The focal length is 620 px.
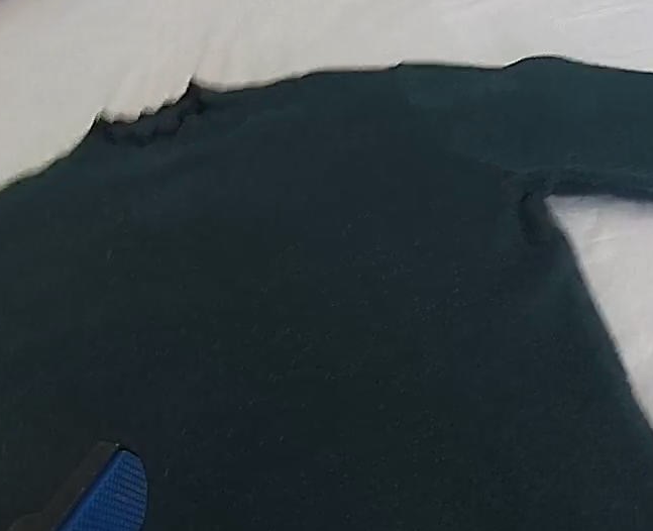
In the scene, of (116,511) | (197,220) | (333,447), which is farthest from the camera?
(197,220)

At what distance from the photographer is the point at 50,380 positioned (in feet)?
1.10

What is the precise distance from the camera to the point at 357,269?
0.33 metres

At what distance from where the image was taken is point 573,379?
0.834 ft

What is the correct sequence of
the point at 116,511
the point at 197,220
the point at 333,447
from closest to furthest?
the point at 116,511 → the point at 333,447 → the point at 197,220

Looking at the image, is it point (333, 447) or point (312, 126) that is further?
point (312, 126)

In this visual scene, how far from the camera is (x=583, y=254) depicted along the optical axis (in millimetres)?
305

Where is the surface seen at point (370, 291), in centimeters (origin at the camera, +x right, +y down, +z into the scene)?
(2.3, 1.3, 32.0)

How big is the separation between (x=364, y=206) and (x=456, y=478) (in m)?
0.18

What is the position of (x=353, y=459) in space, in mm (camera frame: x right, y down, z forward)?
(10, 82, 256)

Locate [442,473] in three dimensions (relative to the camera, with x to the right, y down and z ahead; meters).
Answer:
(0.045, 0.084, 0.240)

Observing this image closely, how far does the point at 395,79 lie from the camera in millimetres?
468

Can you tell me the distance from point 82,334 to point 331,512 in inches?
7.69

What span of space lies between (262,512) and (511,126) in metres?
0.28

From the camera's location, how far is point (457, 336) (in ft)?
0.94

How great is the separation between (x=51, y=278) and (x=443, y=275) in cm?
26.5

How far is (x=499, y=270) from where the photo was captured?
308mm

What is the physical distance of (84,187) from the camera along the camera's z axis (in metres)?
0.48

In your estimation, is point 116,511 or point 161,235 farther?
point 161,235

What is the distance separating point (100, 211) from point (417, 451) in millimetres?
304

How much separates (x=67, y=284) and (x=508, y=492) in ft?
1.00

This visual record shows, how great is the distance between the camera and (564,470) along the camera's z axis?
226mm

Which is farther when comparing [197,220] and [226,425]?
[197,220]
